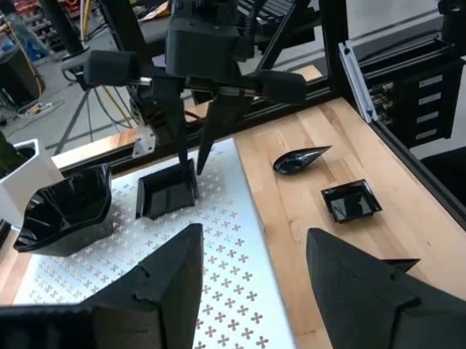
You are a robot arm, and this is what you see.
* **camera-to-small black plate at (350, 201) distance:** 429 millimetres
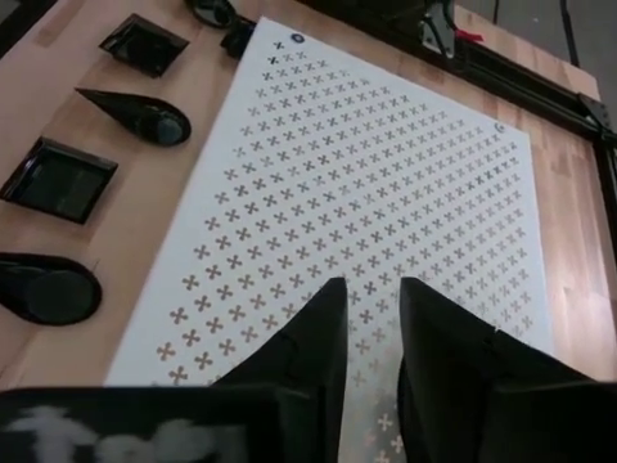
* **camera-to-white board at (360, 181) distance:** 257 millimetres
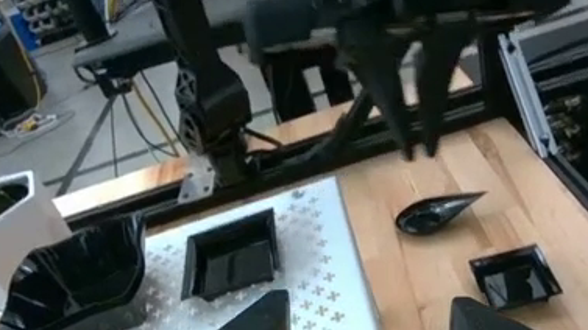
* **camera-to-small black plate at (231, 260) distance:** 321 millimetres
